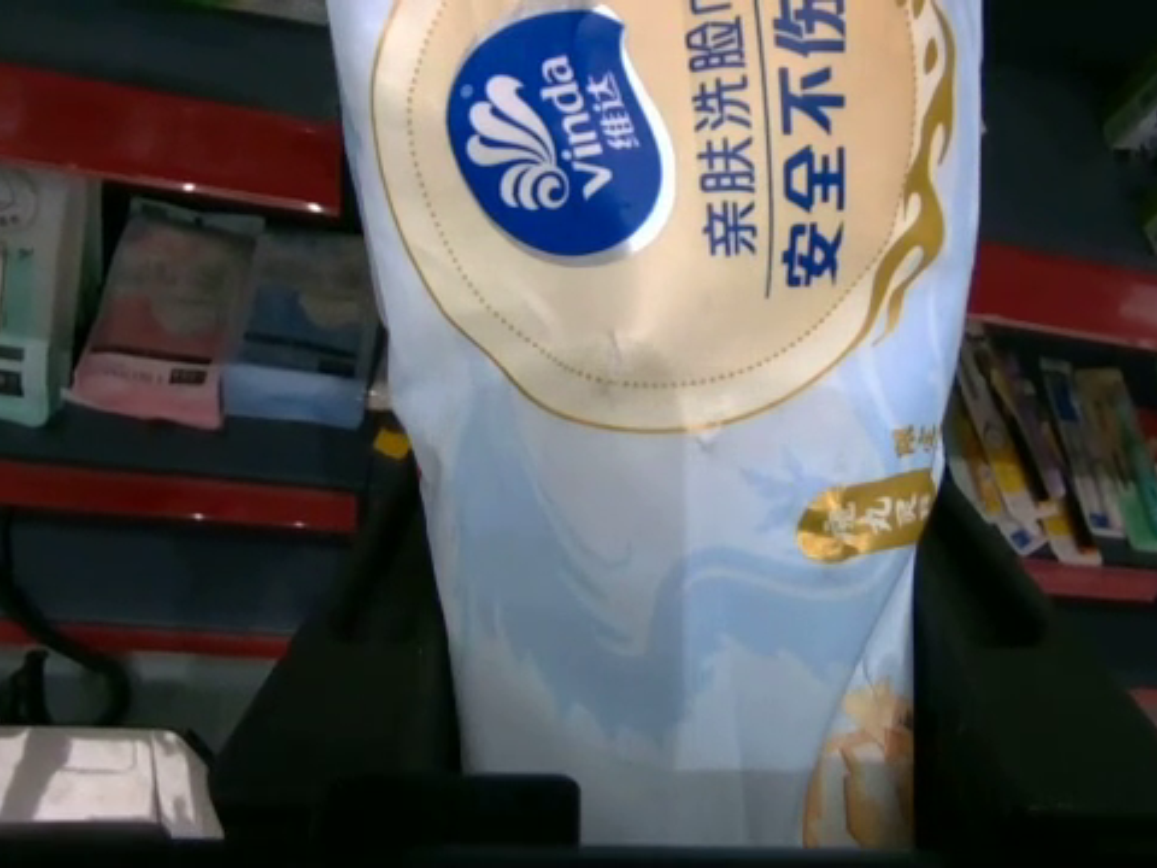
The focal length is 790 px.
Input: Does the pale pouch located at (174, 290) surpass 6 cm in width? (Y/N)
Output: Y.
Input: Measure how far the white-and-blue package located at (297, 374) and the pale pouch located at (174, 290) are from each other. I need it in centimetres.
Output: About 13.7 cm.
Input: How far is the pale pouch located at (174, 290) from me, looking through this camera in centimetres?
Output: About 69.8 cm.
